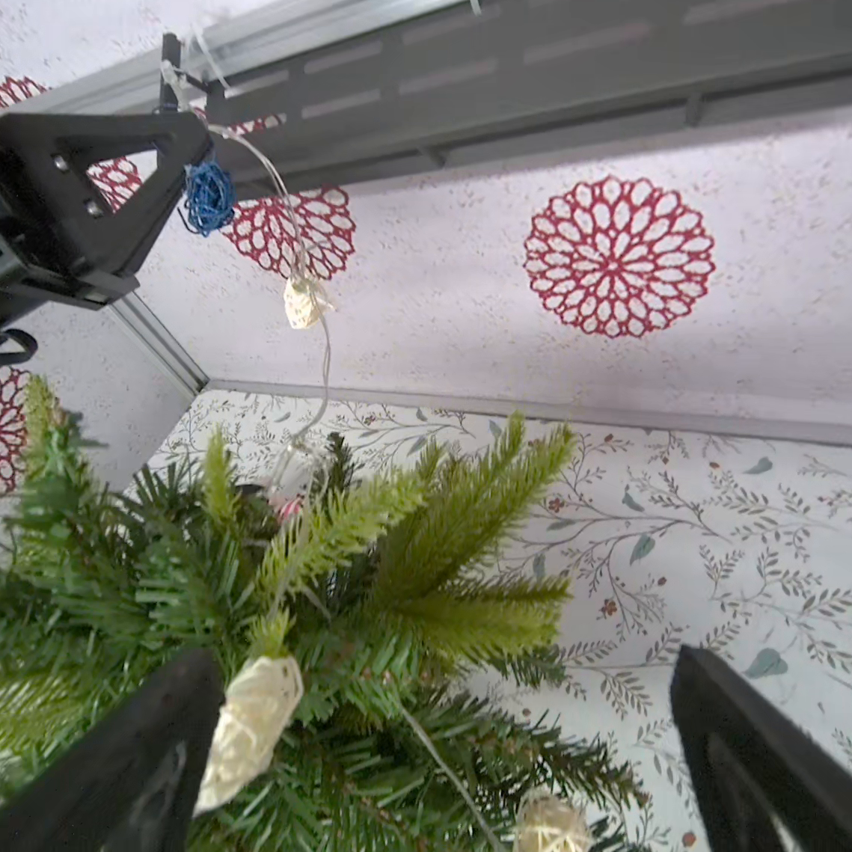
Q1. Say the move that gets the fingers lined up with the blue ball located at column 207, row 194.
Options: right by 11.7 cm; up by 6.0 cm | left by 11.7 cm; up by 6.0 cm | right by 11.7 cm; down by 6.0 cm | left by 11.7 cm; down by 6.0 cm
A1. left by 11.7 cm; up by 6.0 cm

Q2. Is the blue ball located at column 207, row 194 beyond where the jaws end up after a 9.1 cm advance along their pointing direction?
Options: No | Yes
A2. Yes

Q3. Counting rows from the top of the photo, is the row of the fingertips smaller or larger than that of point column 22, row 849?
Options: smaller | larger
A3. smaller

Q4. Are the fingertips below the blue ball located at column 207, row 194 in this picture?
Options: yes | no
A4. yes

